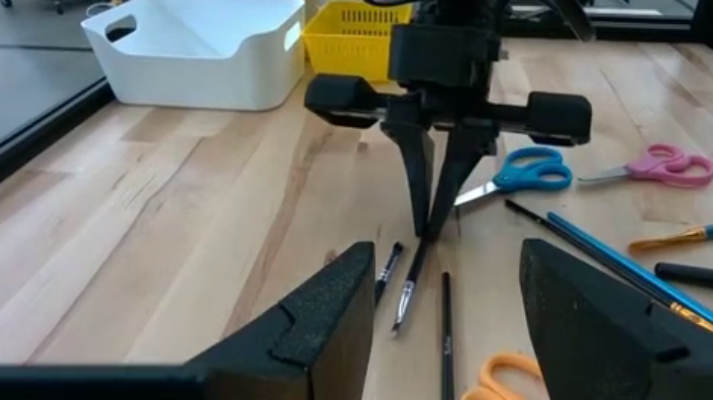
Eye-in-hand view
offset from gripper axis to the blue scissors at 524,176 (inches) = 3 to the right; 3 down
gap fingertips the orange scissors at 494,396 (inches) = 6
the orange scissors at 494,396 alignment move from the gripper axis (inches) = 1 to the right; 5 down
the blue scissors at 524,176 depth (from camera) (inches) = 15
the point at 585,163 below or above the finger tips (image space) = above
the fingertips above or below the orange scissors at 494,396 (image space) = above
